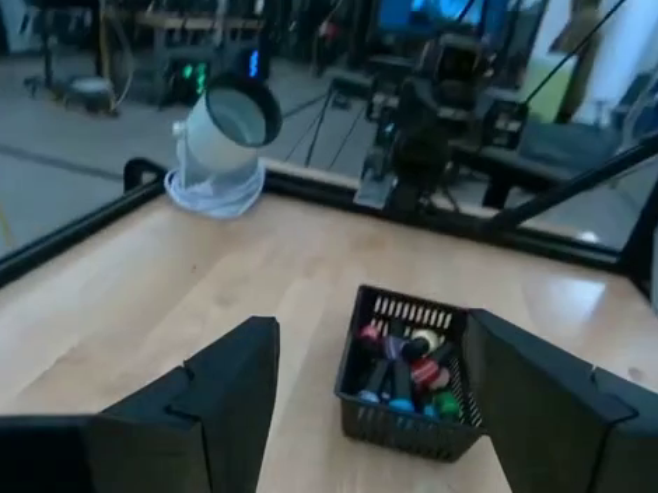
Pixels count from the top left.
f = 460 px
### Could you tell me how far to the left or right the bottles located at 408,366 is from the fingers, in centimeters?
Maybe 5.6 centimeters to the right.

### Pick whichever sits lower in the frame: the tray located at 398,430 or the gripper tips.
In the frame, the tray located at 398,430 appears lower than the gripper tips.

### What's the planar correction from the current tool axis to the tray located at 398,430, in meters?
Move the gripper 0.040 meters to the right and 0.182 meters down.

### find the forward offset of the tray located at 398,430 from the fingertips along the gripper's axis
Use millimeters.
About 165 millimeters along the axis.

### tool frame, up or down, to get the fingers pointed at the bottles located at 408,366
It's down in the gripper's frame.

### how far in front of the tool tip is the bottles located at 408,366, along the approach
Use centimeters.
Approximately 22.7 centimeters.

